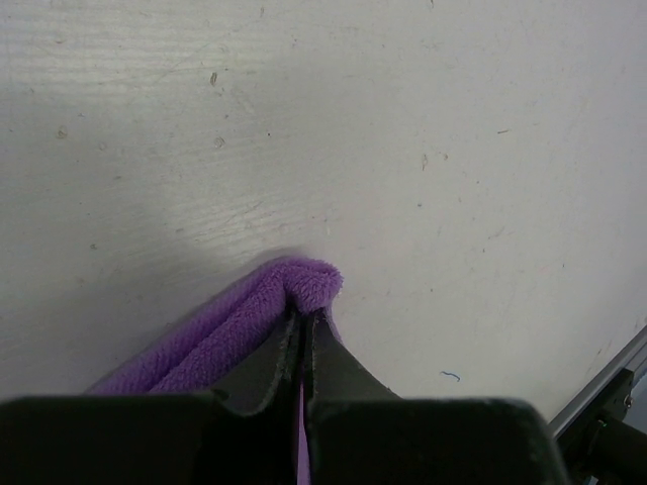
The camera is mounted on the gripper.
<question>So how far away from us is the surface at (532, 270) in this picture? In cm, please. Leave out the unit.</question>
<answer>26.8</answer>
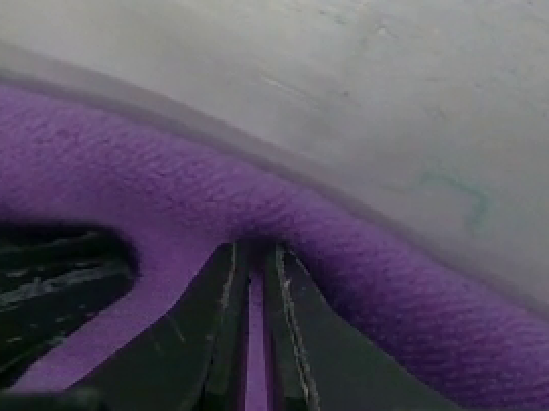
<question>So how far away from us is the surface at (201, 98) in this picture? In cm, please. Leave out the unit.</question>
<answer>15.1</answer>
